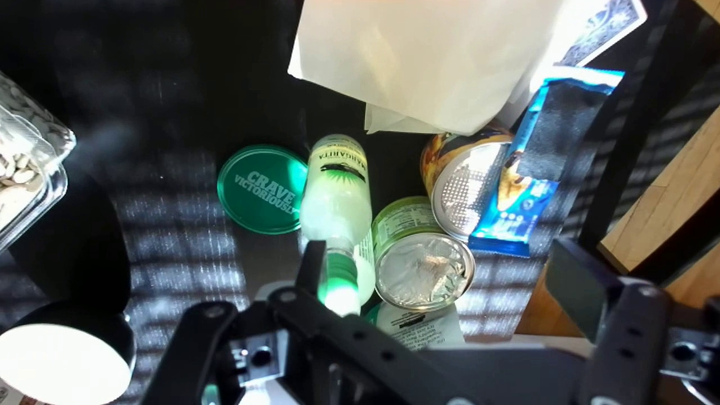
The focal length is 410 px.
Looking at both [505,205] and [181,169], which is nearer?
[505,205]

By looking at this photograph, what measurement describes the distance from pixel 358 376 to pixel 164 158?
327mm

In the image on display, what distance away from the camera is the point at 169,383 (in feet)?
0.272

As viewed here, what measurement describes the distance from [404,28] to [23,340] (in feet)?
1.374

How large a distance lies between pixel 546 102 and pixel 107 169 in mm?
350

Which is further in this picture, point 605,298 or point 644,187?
point 644,187

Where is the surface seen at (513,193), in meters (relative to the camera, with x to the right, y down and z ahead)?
(0.105, -0.009, 0.289)

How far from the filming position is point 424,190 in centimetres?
38.1

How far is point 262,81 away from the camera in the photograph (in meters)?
0.326

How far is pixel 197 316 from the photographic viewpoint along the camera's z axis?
104 millimetres

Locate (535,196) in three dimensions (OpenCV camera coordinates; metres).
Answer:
(0.122, -0.006, 0.291)

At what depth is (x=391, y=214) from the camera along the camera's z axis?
1.187 ft

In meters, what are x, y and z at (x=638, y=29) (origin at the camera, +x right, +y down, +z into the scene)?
(0.207, -0.133, 0.311)

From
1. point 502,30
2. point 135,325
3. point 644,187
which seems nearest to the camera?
point 502,30

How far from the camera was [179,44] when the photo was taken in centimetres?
31.1

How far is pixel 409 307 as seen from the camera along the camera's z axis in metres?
0.365

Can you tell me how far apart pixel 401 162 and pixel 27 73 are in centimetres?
30.1

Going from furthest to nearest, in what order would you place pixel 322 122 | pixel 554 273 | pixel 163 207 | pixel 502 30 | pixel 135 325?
pixel 135 325 > pixel 163 207 > pixel 322 122 > pixel 502 30 > pixel 554 273

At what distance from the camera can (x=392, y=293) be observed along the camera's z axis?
360 millimetres

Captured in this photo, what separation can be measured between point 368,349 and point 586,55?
312mm

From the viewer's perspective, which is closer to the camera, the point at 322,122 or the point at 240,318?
the point at 240,318

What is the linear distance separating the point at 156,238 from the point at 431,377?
382 millimetres

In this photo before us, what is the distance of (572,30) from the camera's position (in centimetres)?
29.5
